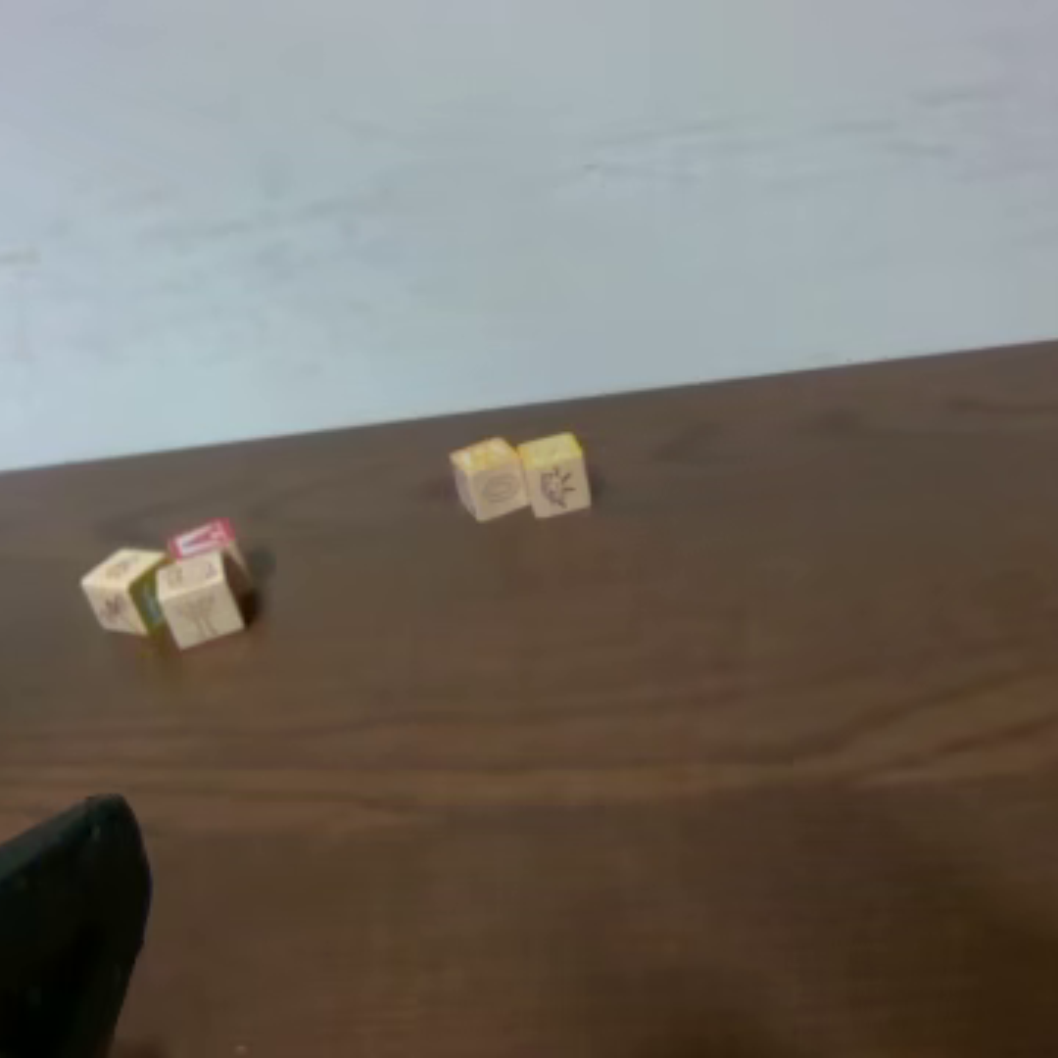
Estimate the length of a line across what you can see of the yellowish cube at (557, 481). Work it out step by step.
Real size ≈ 3.7 cm
Edges: (548, 439), (564, 511)
Size in the image = √((564 − 548)² + (511 − 439)²) = 74 px
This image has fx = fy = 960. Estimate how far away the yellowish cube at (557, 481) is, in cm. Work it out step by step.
Depth = focal length × real size ÷ size in the image = 960 × 3.7 ÷ 74 = 48.0 cm
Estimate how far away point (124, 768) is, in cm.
36.9
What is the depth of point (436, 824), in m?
0.321
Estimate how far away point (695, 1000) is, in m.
0.253
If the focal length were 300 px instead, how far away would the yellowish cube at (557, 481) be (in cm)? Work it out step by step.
Depth = focal length × real size ÷ size in the image = 300 × 3.7 ÷ 74 = 15.0 cm
